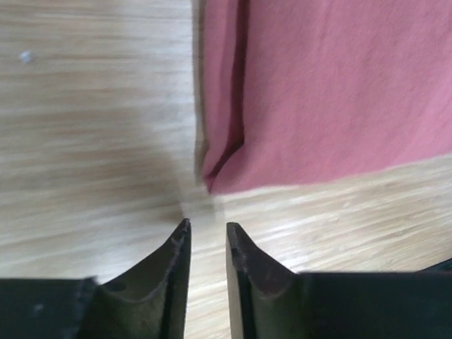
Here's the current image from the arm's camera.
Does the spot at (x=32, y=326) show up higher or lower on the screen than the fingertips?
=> Lower
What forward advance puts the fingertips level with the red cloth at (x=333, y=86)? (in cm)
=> 2.1 cm
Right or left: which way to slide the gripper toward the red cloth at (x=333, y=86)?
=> Right
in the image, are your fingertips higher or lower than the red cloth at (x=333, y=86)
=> Lower
